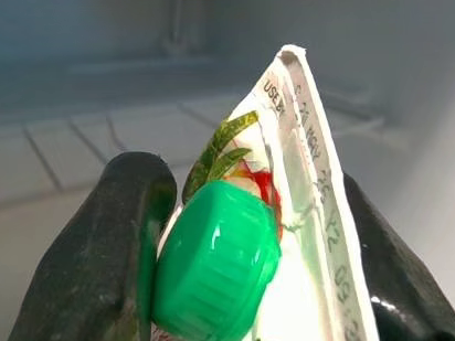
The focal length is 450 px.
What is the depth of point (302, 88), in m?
0.082
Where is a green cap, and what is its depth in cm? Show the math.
Pixel: (219, 258)
Edge pixels: (184, 339), (248, 194)
Size in pixels = sqrt((248 - 184)^2 + (339 - 194)^2) = 158 px
True size: about 2.6 cm
Distance = focal length * true size / size in pixels = 450 * 2.6 / 158 = 7.4 cm
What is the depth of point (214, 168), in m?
0.094
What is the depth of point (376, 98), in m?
0.347
